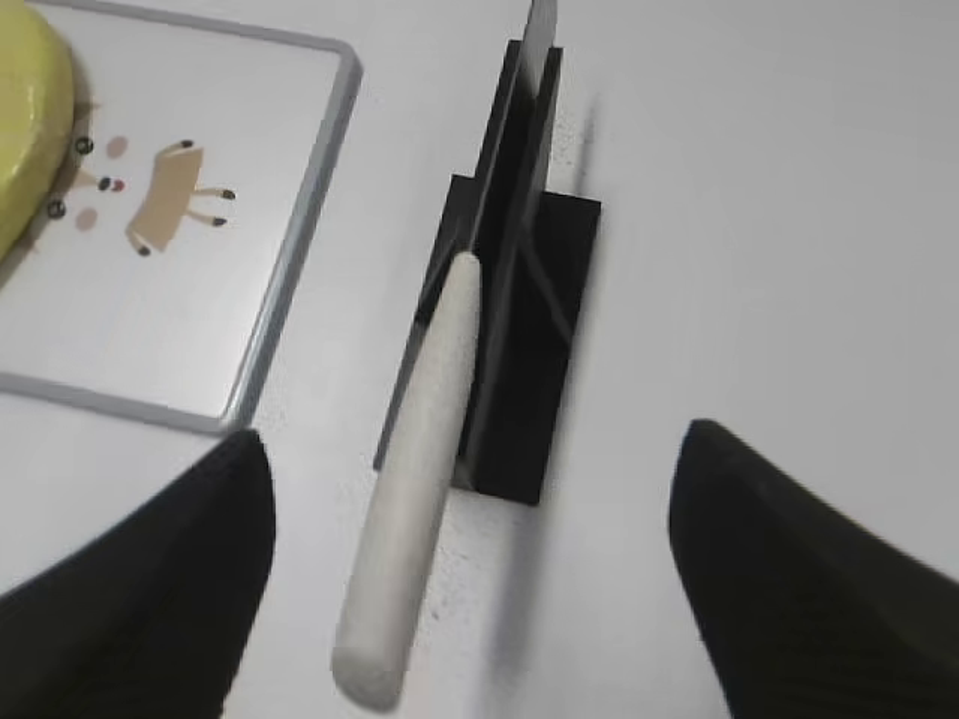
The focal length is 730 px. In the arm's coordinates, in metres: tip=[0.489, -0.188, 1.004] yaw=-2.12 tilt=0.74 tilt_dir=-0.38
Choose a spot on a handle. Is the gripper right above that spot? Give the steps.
Handle: pixel (412, 523)
Where the gripper would land: (539, 533)
Error right in the image ≈ -0.027 m
Error up in the image ≈ -0.002 m
Image right, in the arm's axes = (cos(yaw), sin(yaw)) = (cos(-2.12), sin(-2.12)) = (-0.522, -0.853)
Image up, in the arm's axes = (-sin(yaw), cos(yaw)) = (0.853, -0.522)
Move = error right × image right + error up × image up = -0.027 × (-0.522, -0.853) + (-0.002) × (0.853, -0.522) = (0.012, 0.024) m
New position = tip + move = (0.489, -0.188) + (0.012, 0.024) = (0.501, -0.164) m
Distance to move = √(0.012² + 0.024²) = 0.027 m
Lined up (within 0.02 m)? 0.027 ≥ 0.02, so no
